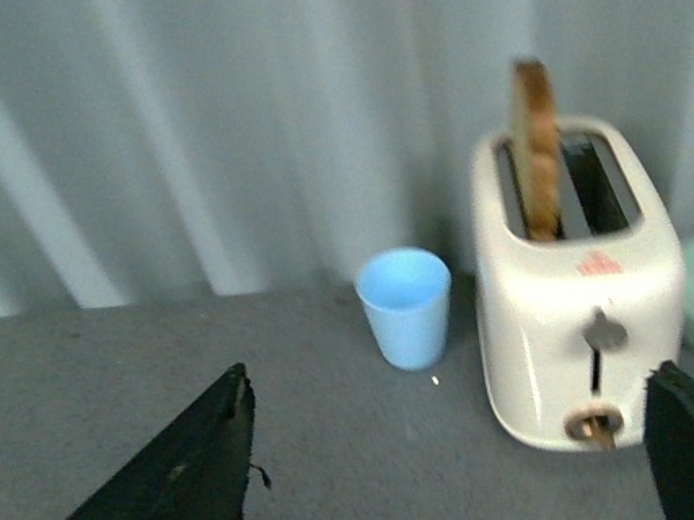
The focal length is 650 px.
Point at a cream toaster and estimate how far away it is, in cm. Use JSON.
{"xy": [579, 312], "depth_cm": 38.2}
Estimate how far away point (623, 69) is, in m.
0.53
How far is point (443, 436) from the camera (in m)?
0.50
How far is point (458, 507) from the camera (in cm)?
45.5
